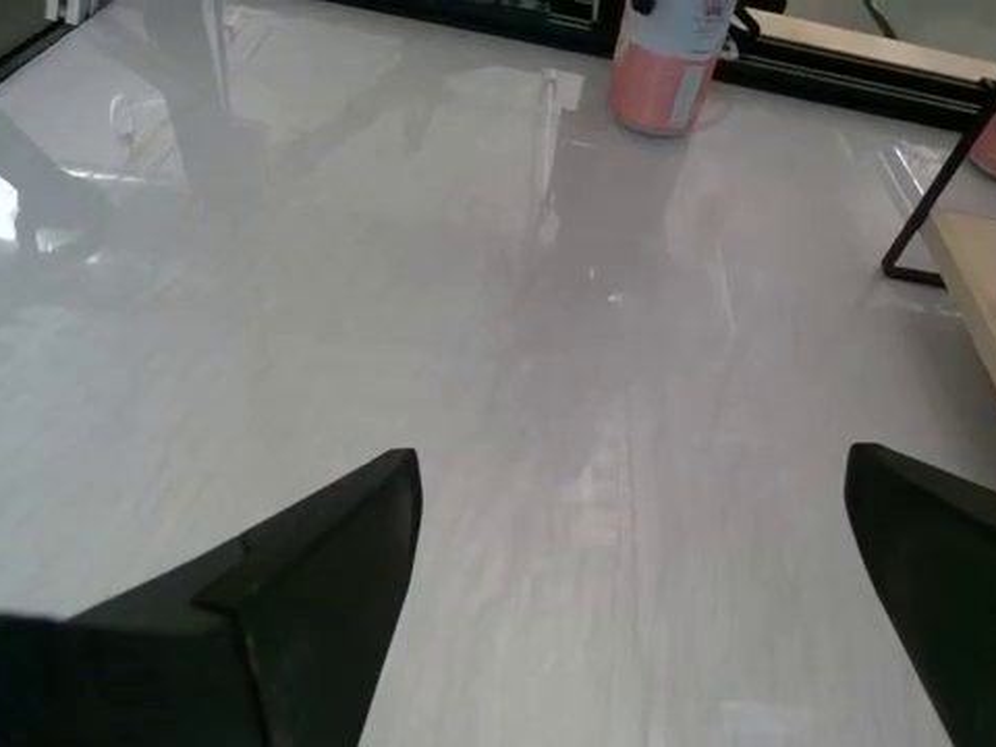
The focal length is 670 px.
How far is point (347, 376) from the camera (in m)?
0.278
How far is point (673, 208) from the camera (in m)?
0.403
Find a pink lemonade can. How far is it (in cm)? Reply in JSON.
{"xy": [669, 54], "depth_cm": 41.6}
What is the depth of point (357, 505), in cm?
8.1
